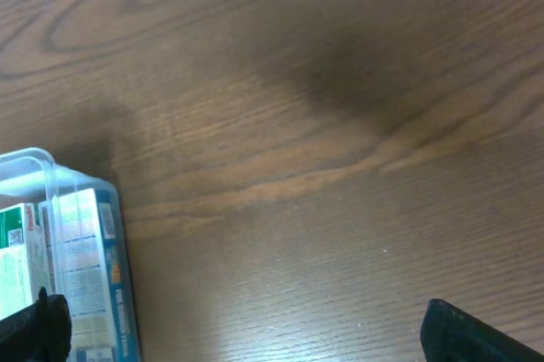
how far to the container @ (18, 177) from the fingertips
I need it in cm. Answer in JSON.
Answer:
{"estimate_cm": 28.3}
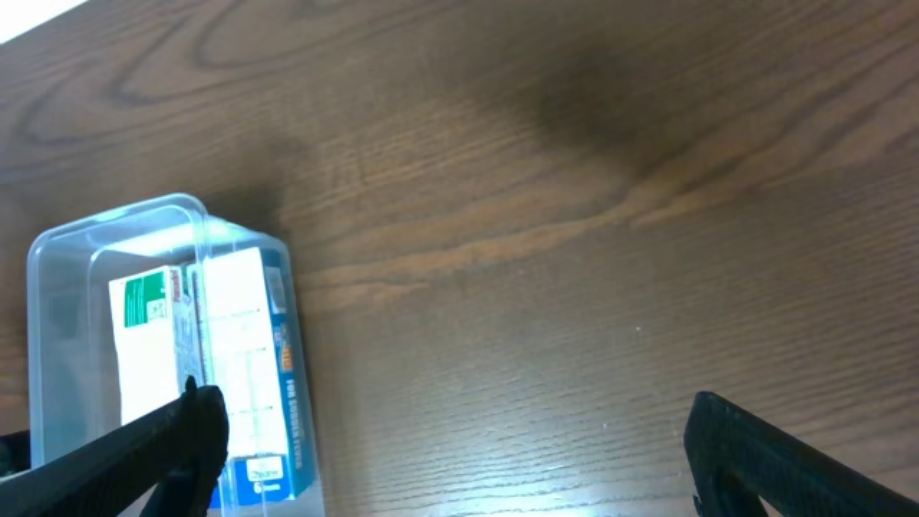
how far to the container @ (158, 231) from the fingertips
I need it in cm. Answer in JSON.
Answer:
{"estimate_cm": 28.2}
